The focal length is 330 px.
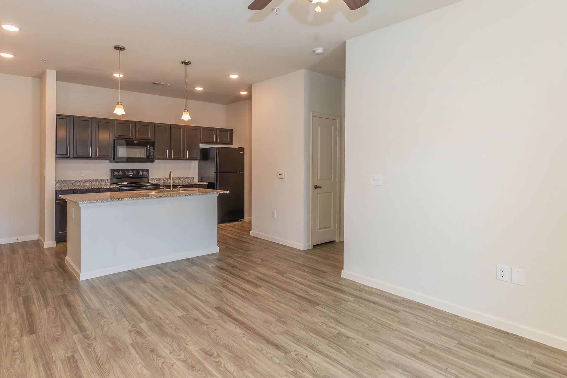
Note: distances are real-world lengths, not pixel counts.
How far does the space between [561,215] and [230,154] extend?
5560mm

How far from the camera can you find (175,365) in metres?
2.11

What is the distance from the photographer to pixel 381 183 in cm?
329

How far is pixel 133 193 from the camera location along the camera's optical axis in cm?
412

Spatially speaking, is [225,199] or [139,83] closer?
[139,83]

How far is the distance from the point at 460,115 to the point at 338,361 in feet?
7.00

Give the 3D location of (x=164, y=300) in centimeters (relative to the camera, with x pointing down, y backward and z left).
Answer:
(102, -308, 110)

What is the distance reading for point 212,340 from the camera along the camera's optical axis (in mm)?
2390

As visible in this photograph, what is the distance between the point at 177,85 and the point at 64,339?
14.4 feet

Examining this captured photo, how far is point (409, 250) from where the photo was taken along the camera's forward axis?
10.2 ft

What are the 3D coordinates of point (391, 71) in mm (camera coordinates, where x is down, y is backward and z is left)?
(-1150, -3150, -1055)

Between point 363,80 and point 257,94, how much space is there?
8.14ft

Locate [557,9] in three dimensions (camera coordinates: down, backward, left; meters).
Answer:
(-1.25, -2.22, -1.91)

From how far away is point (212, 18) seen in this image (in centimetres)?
303

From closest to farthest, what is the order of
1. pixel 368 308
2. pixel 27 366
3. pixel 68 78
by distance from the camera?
pixel 27 366 → pixel 368 308 → pixel 68 78

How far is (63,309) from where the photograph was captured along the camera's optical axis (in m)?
2.87

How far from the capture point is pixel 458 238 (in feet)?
9.09

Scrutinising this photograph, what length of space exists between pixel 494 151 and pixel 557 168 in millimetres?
410

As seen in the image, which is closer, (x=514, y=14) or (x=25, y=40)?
(x=514, y=14)

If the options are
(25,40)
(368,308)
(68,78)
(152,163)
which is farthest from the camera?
(152,163)

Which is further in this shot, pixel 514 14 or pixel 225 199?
pixel 225 199

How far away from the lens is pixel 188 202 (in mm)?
4409

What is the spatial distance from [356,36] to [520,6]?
146 centimetres
